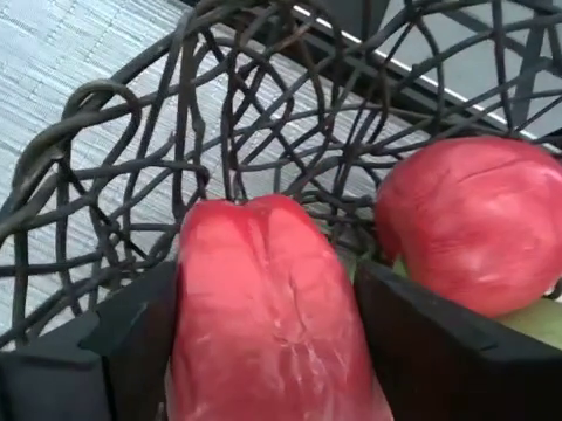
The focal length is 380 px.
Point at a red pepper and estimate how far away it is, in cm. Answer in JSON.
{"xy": [269, 363], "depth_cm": 8.3}
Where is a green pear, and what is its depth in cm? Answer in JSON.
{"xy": [559, 323], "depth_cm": 14.5}
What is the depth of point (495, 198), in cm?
13.9
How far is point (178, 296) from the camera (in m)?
0.10
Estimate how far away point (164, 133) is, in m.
0.21
